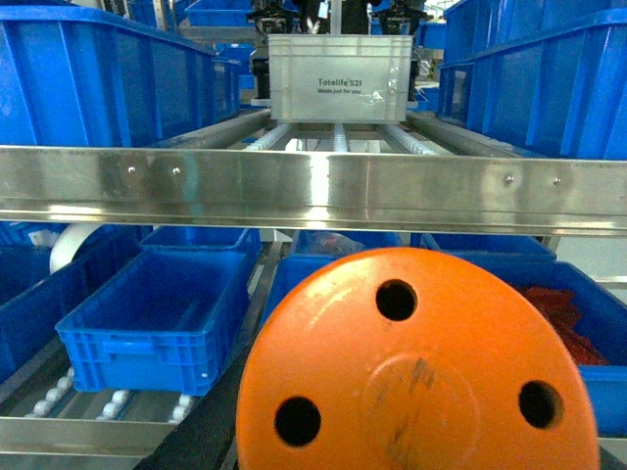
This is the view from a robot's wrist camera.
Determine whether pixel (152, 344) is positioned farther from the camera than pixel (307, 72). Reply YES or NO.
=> NO
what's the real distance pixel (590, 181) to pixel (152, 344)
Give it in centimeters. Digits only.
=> 77.7
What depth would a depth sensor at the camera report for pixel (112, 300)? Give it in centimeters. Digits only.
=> 94.7
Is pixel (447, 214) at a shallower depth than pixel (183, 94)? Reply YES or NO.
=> YES
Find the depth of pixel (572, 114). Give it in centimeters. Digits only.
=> 51.0
